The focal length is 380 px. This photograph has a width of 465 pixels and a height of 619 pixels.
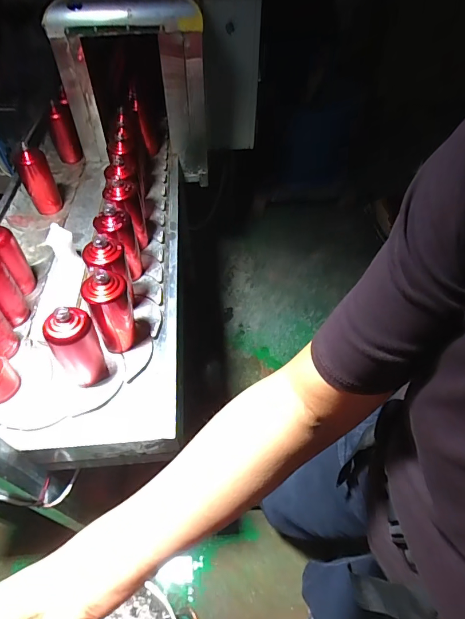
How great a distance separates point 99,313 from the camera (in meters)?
0.80

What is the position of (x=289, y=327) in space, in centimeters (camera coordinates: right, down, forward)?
(27.7, 8.8, 184.8)

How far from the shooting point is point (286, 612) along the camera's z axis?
1.09 m

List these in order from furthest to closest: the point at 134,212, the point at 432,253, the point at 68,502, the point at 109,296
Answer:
1. the point at 134,212
2. the point at 68,502
3. the point at 109,296
4. the point at 432,253

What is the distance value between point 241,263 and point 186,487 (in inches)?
67.84

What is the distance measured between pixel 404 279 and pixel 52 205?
1232mm

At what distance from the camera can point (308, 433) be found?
314mm

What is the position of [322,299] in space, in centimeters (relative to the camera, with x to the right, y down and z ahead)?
(46.9, -5.2, 197.5)

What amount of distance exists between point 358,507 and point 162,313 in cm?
56.4

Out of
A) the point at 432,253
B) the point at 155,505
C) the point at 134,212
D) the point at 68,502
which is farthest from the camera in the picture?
the point at 134,212

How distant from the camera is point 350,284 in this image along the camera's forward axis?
2097 mm

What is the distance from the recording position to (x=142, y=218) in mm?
1038

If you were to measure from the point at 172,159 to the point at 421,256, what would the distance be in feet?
4.33

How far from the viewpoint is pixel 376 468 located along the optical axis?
431mm

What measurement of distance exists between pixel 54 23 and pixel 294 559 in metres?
1.77

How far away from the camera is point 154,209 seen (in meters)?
1.16

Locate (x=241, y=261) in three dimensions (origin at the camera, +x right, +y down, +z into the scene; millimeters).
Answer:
(49, -250, 1988)

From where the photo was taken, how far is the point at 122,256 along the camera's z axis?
79.4 cm

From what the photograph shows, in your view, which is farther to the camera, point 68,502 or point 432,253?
point 68,502

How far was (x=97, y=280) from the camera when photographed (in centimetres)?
69.5

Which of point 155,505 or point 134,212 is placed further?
point 134,212

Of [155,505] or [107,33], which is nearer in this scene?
[155,505]

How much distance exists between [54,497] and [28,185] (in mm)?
886
